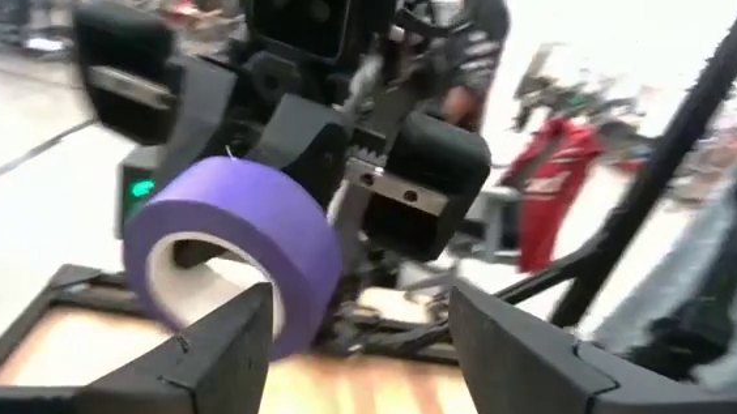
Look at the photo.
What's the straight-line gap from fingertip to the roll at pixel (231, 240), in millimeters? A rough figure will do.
It measures 39 mm.
